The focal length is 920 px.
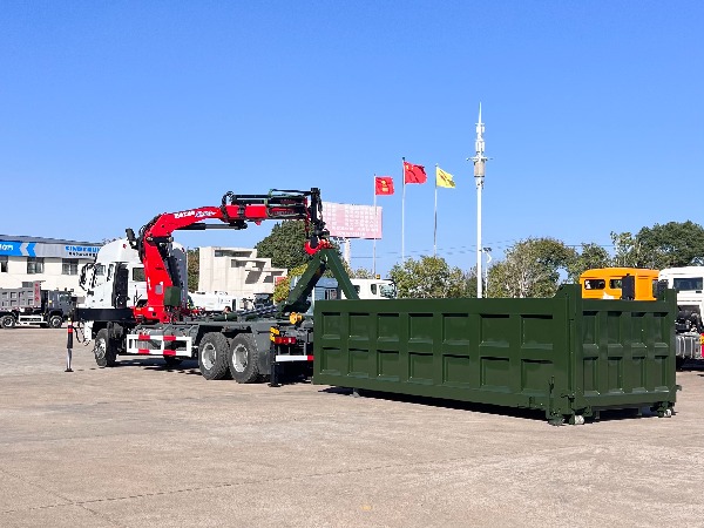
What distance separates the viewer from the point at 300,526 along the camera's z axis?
7.32m

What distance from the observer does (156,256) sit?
2530 cm

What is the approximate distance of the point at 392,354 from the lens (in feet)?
53.8

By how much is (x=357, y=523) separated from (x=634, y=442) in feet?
18.4

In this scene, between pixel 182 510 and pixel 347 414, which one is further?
pixel 347 414

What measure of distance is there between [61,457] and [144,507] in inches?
115

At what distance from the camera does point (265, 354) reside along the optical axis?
1983 cm

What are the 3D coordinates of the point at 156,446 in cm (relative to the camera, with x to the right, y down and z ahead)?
(-237, 221, 1118)

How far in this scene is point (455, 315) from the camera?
1508 centimetres

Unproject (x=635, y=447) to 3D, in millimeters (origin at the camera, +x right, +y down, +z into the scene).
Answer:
(3478, 2254, 11305)

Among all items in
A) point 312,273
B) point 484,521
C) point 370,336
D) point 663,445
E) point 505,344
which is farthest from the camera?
point 312,273

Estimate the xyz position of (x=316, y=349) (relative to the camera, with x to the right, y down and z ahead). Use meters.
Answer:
(-0.71, 1.68, 18.19)

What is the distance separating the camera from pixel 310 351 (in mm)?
19812

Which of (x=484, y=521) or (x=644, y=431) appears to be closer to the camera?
(x=484, y=521)

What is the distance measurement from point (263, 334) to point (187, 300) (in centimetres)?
647

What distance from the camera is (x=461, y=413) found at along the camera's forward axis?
14.8m

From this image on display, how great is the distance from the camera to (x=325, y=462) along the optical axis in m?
10.1

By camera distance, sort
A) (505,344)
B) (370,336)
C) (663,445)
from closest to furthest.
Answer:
(663,445) → (505,344) → (370,336)

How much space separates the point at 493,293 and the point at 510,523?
60599mm

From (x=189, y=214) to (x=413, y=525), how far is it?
60.3ft

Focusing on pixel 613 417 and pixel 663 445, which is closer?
pixel 663 445

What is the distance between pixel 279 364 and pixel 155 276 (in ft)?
23.1

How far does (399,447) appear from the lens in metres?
11.1
